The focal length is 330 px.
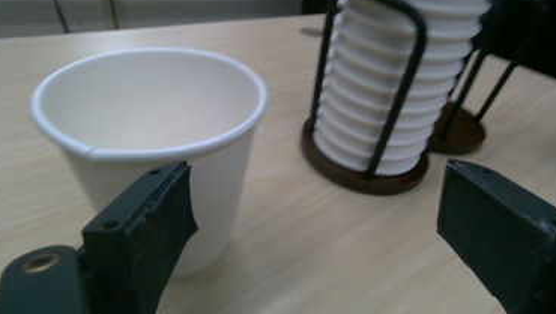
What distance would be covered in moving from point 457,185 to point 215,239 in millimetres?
113

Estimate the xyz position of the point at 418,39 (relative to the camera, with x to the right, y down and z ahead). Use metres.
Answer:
(0.072, -0.060, 0.165)

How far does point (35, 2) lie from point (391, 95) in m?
1.392

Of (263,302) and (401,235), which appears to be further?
(401,235)

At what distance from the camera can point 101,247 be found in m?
0.064

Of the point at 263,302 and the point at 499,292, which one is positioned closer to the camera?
the point at 499,292

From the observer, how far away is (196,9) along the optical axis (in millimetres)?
1504

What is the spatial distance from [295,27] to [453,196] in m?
0.510

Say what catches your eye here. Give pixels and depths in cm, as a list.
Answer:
- single white paper cup (149,138): 17.3 cm

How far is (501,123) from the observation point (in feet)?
1.168

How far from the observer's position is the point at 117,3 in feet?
4.345

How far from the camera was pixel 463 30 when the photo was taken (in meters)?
0.179

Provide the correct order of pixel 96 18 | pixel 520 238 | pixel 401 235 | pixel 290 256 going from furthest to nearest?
pixel 96 18, pixel 401 235, pixel 290 256, pixel 520 238

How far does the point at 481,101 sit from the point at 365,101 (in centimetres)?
27.4

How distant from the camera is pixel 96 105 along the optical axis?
149 millimetres

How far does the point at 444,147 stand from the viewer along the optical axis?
288mm

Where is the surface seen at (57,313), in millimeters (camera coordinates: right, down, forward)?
(-33, 24, 50)

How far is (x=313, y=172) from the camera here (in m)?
0.252
